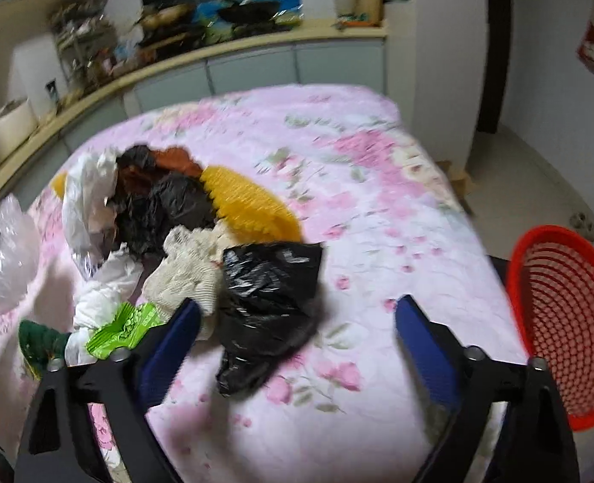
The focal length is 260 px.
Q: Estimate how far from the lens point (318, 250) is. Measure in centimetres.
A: 11.2 centimetres
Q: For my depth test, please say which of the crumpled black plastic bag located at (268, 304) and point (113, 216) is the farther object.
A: point (113, 216)
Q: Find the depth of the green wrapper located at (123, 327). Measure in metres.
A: 0.126 metres
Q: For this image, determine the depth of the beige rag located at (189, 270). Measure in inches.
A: 4.6 inches
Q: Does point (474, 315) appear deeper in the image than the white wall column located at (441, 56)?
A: nope
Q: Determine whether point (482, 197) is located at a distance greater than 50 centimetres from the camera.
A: yep
